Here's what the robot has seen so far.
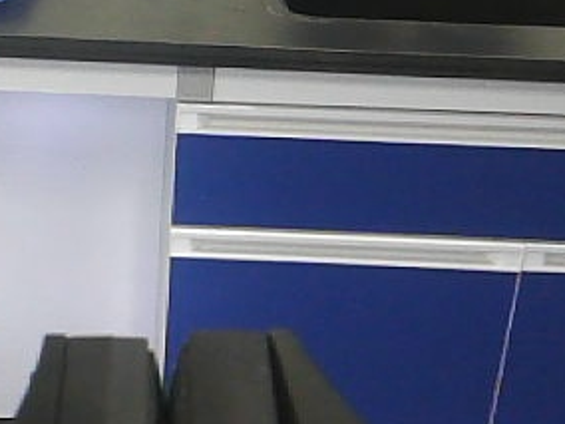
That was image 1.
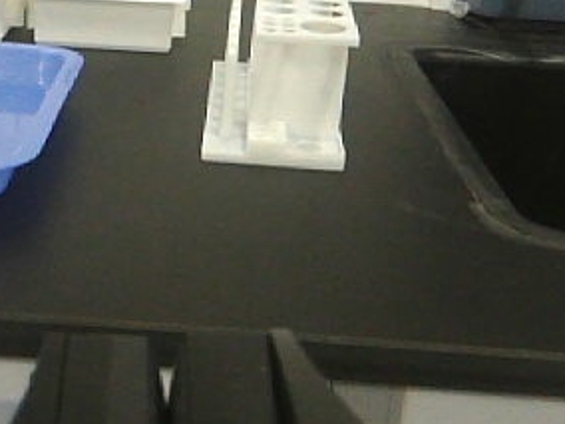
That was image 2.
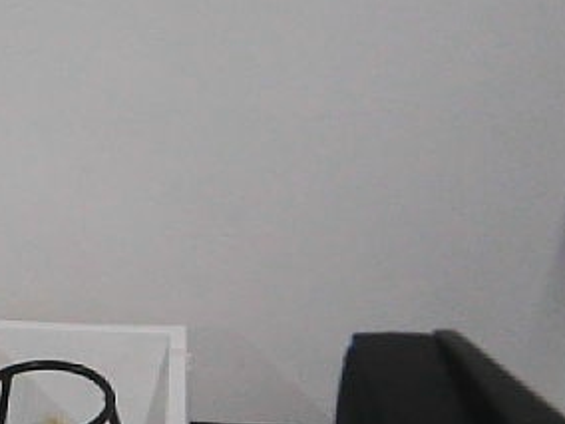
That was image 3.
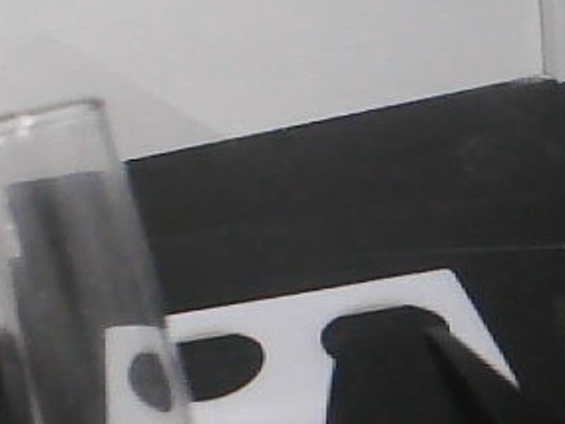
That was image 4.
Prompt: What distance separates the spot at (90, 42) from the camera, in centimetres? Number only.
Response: 49.6

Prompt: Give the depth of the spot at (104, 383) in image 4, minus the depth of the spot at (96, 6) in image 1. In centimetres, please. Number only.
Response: -98.7

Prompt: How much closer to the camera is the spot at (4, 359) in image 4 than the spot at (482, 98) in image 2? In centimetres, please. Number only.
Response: 91.6

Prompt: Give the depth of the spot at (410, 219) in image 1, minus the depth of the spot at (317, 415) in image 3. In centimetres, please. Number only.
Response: 32.5

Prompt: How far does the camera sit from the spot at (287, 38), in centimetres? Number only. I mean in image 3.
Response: 67.9

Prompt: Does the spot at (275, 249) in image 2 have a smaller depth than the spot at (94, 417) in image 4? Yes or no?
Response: no

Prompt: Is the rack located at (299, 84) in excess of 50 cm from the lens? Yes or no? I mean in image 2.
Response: yes

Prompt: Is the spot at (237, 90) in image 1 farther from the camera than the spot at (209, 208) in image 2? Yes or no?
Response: yes

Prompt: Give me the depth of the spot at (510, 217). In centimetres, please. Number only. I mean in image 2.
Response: 64.6

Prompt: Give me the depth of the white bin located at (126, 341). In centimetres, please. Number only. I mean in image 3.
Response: 67.5

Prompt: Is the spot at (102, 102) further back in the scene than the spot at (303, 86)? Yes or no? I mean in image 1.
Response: yes

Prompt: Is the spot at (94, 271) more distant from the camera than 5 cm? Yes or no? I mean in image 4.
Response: yes

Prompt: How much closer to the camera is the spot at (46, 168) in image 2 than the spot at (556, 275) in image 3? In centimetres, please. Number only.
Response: 10.9

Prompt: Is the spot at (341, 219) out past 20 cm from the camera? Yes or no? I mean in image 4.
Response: yes

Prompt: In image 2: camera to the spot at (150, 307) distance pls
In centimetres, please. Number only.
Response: 50.3

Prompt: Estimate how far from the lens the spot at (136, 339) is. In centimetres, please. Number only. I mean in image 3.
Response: 67.5

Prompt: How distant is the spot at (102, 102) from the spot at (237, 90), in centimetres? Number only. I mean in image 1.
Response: 42.7

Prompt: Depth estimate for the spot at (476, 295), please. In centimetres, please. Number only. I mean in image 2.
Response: 55.4

